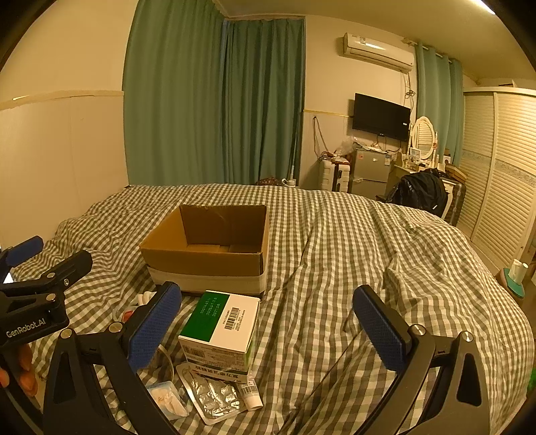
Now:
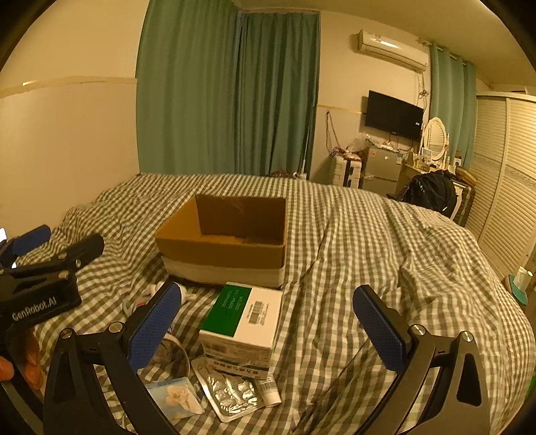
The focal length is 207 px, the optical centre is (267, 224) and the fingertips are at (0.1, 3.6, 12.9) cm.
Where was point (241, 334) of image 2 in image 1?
[216, 339]
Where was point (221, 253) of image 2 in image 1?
[202, 262]
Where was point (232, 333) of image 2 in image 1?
[209, 338]
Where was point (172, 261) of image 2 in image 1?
[158, 271]
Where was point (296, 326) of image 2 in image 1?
[277, 332]
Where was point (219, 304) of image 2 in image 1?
[198, 311]
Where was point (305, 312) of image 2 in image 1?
[285, 317]
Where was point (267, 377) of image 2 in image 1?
[247, 381]
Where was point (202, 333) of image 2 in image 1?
[180, 338]
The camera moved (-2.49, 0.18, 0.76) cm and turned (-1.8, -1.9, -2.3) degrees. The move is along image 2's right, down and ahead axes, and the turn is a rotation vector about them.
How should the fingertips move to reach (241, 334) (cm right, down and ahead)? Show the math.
Match in image 1: (216, 339)
Lens distortion: too large to triangulate
Estimated depth: about 18.6 cm
Right of the camera: about -2.7 cm
Down from the camera: about 11.1 cm
Offset = (right, down, depth) - fingertips = (-2.7, 11.1, 18.6) - (0.1, 3.6, 12.9) = (-2.8, 7.5, 5.7) cm
Between the fingers? no
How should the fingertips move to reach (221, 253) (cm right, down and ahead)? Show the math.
Match in image 1: (202, 262)
Lens distortion: too large to triangulate
Estimated depth: about 31.1 cm
Right of the camera: about -7.1 cm
Down from the camera: about 4.5 cm
Offset = (right, down, depth) - fingertips = (-7.1, 4.5, 31.1) - (0.1, 3.6, 12.9) = (-7.2, 0.9, 18.2) cm
Between the fingers? no
